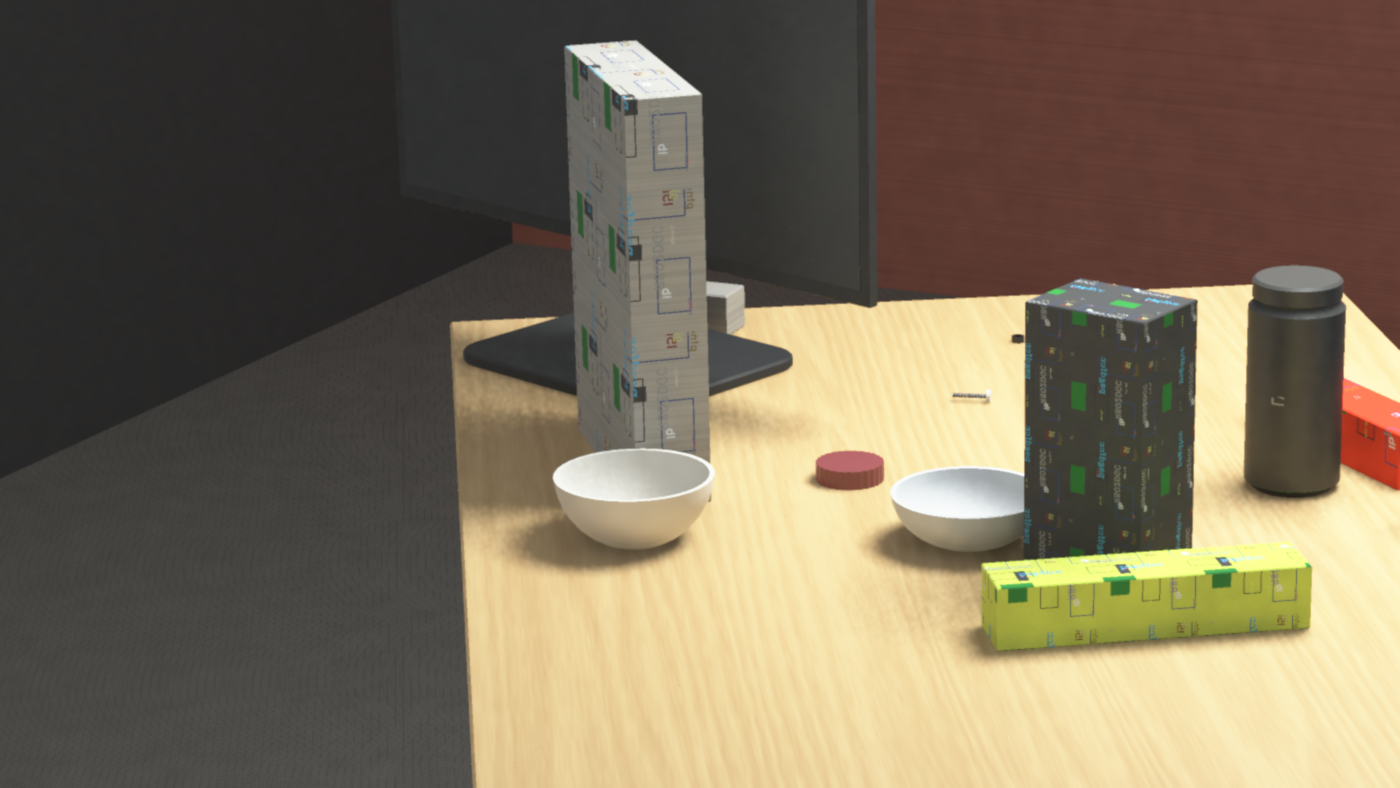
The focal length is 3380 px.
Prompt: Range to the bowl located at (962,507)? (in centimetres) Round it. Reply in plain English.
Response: In camera coordinates, the bowl located at (962,507) has a depth of 224 cm.

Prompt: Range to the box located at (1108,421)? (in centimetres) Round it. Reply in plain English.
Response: In camera coordinates, the box located at (1108,421) has a depth of 209 cm.

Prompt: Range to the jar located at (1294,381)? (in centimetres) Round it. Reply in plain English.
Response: In camera coordinates, the jar located at (1294,381) has a depth of 224 cm.

